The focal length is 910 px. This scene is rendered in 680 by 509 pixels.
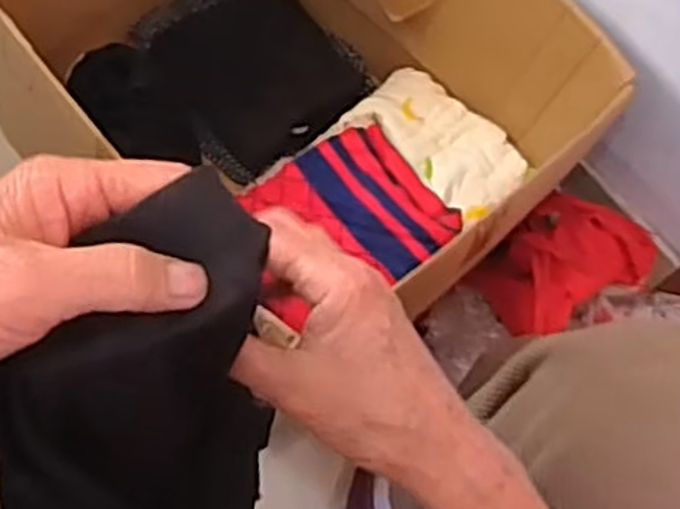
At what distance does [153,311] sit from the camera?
10.82 inches

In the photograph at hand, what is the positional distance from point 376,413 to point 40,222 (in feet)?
0.510

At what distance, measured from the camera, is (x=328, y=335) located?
0.370 metres

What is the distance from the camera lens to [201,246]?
0.946 ft

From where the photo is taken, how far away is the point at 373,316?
37.1 cm

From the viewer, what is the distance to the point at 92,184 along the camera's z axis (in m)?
0.277

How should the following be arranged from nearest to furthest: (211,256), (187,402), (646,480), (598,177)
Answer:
(211,256)
(187,402)
(646,480)
(598,177)

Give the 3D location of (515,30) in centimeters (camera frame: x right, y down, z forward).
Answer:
(16.8, -22.2, 92.1)

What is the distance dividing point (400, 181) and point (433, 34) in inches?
6.94

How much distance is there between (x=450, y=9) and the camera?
96.0 centimetres

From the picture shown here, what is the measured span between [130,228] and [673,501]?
0.344m

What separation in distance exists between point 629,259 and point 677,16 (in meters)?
0.236

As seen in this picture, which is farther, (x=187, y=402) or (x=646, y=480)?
(x=646, y=480)

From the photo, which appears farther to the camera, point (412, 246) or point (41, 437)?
point (412, 246)

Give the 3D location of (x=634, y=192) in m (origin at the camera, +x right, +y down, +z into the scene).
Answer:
(0.286, -0.066, 0.978)

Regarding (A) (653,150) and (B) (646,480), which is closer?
(B) (646,480)

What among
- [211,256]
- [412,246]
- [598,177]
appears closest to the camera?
[211,256]

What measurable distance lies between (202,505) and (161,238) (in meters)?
0.253

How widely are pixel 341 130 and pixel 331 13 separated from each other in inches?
6.84

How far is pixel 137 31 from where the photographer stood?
105.8 cm

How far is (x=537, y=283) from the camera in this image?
0.925m

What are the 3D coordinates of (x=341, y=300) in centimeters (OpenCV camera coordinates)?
(-0.1, 1.7, 37.0)

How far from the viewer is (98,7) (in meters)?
0.959
